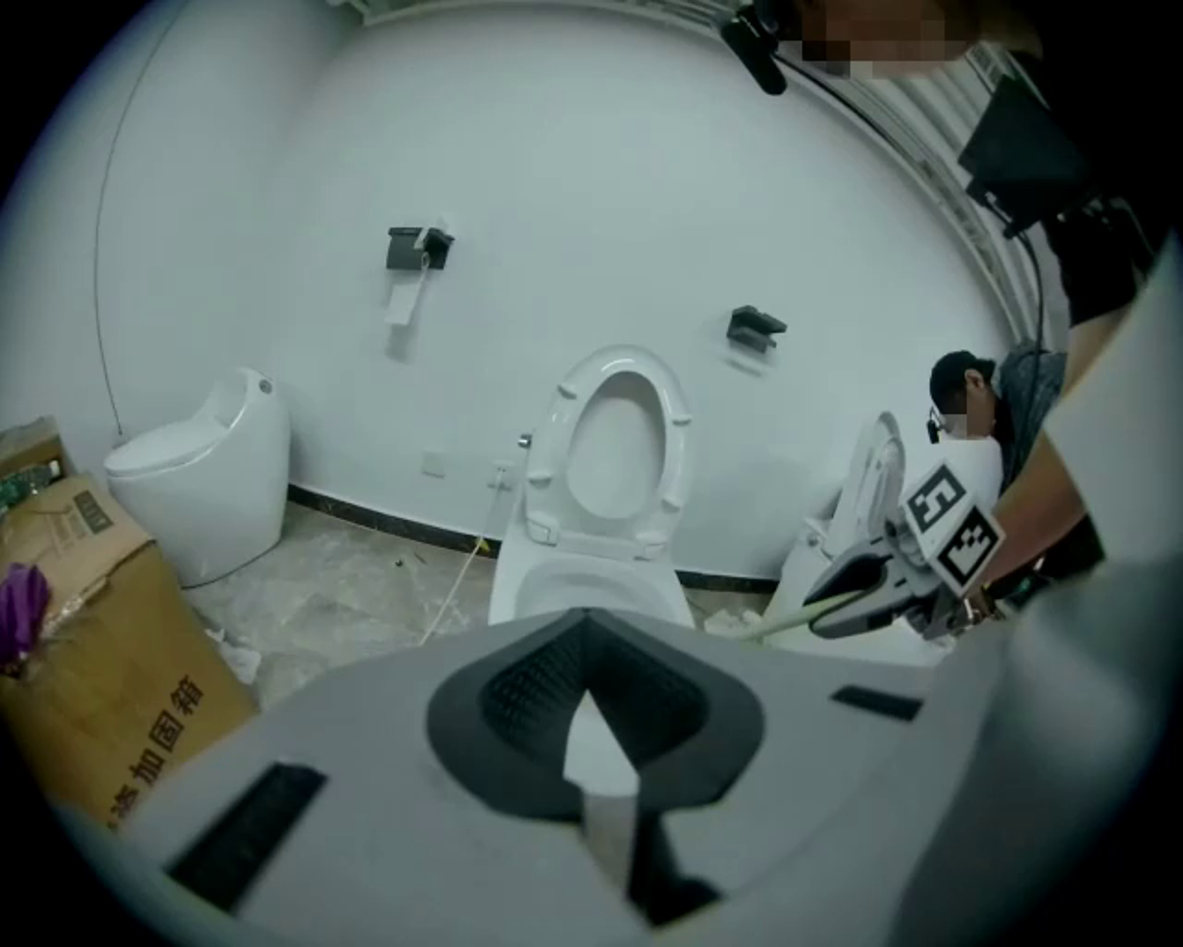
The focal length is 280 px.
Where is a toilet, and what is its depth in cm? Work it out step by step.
Location: (594, 553)
Edge pixels: (519, 483), (689, 486)
Size in pixels = sqrt((689 - 519)^2 + (486 - 483)^2) = 170 px
Physical size ≈ 37.0 cm
Distance = focal length * physical size / size in pixels = 280 * 37.0 / 170 = 60.9 cm
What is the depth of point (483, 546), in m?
1.029
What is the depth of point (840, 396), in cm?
94.3
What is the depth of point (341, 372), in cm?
78.8
